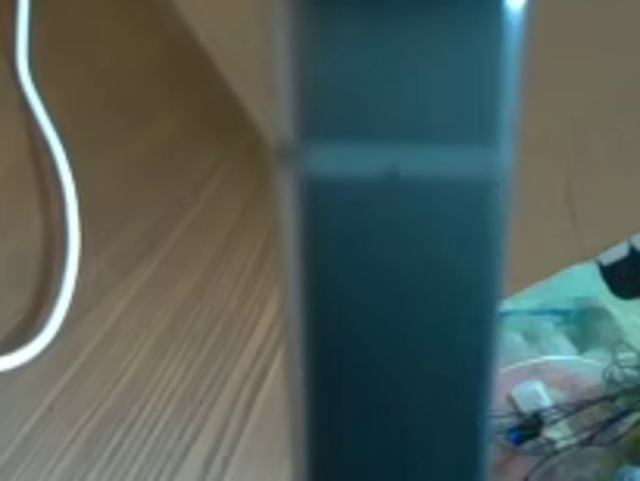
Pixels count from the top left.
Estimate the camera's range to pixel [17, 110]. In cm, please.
70.8 centimetres
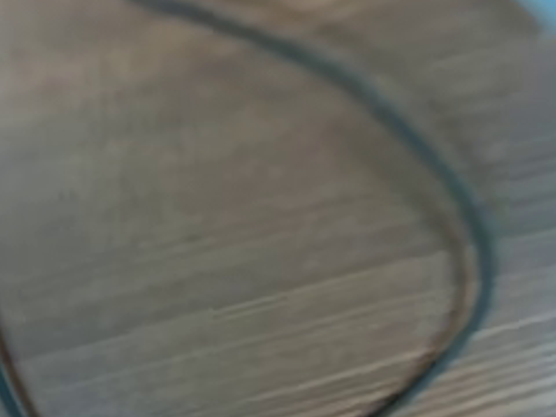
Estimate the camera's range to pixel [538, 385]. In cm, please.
27.7 centimetres
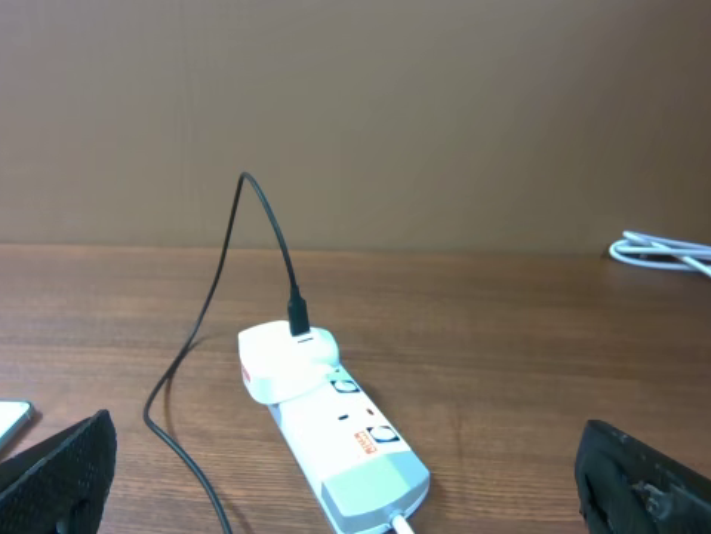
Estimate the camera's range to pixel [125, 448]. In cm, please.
33.0 centimetres
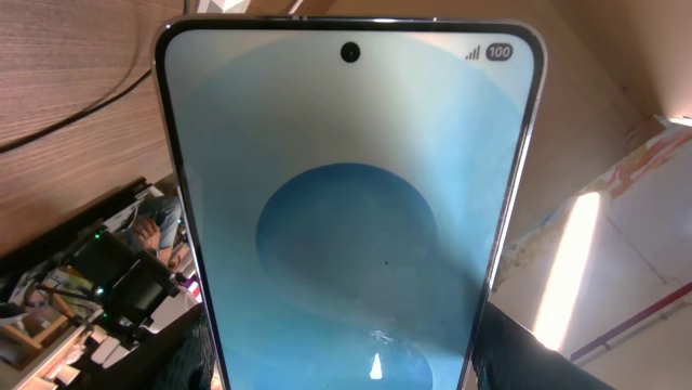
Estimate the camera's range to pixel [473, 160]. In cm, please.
6.9 centimetres
